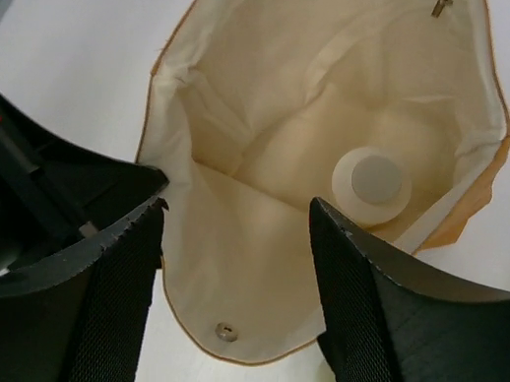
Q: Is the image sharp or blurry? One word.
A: Blurry
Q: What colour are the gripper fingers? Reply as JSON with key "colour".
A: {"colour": "black"}
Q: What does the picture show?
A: Dark gripper fingers reach over an open cream-coloured bag or pouch with brown edging, which has a small pale round object inside and lies on a light surface.
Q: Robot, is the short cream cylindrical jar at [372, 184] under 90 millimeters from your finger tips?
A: No.
